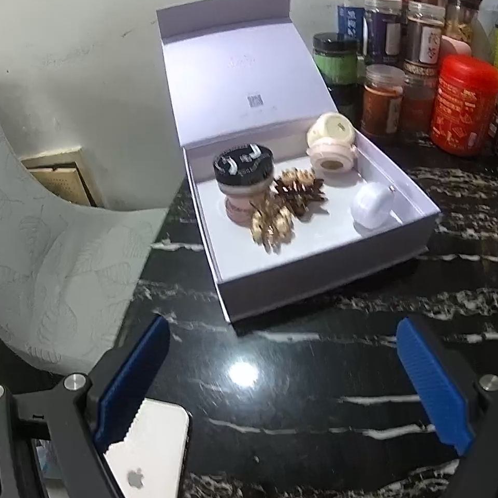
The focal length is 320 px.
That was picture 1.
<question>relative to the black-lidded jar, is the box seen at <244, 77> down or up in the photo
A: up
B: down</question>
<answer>A</answer>
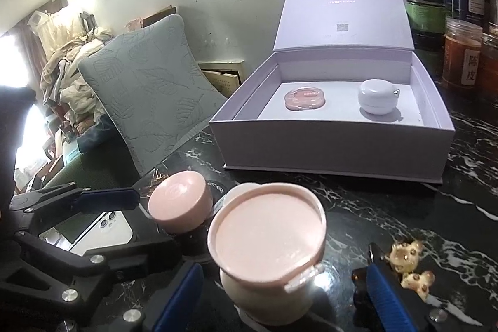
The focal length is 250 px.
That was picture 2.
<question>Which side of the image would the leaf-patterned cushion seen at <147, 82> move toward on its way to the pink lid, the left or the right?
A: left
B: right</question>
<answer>B</answer>
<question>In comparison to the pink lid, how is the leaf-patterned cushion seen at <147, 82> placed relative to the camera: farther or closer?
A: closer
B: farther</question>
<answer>B</answer>
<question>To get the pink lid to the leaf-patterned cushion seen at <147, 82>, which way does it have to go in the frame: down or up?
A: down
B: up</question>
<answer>B</answer>
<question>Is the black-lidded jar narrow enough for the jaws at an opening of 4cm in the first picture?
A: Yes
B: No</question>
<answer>B</answer>
